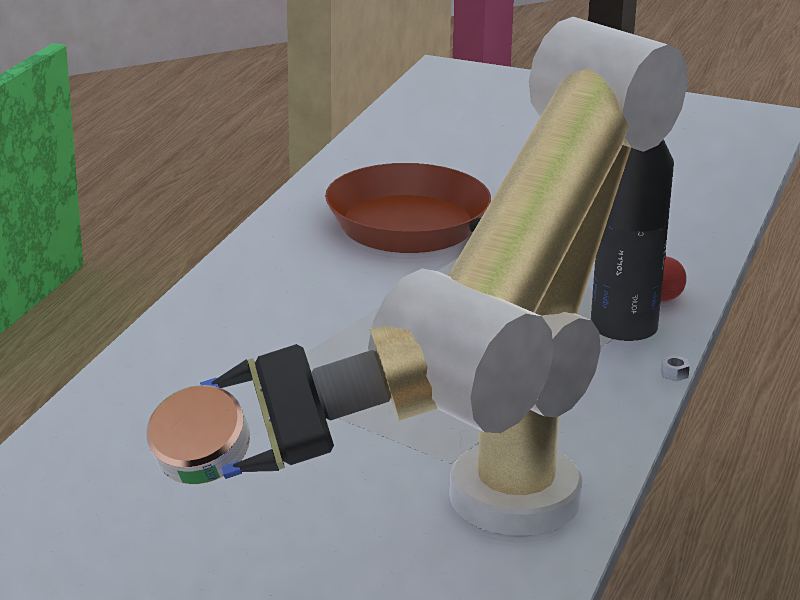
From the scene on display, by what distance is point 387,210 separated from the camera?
255.3cm

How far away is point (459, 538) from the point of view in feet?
6.020

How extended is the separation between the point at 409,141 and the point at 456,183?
0.799ft

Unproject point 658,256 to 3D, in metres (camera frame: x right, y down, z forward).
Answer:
(0.325, -0.055, 2.178)

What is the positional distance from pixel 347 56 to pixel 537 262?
82.58 inches

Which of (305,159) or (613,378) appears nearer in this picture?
(613,378)

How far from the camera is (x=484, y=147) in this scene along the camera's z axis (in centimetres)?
278.1

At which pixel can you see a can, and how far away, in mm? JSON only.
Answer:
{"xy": [197, 434], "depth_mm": 1471}

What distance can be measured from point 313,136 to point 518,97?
0.716 metres

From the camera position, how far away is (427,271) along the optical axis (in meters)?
1.519

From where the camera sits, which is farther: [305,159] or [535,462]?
[305,159]

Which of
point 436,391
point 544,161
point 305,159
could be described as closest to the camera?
point 436,391

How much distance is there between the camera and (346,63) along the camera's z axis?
357.6 cm

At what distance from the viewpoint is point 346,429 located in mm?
2023

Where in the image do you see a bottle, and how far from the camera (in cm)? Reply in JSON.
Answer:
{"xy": [634, 249], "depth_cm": 216.0}

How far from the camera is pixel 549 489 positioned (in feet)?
6.093

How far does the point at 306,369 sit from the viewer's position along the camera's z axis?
1.500 m

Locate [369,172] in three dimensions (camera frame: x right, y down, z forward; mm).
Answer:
(-46, -191, 2590)

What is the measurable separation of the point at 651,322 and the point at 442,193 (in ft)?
1.601
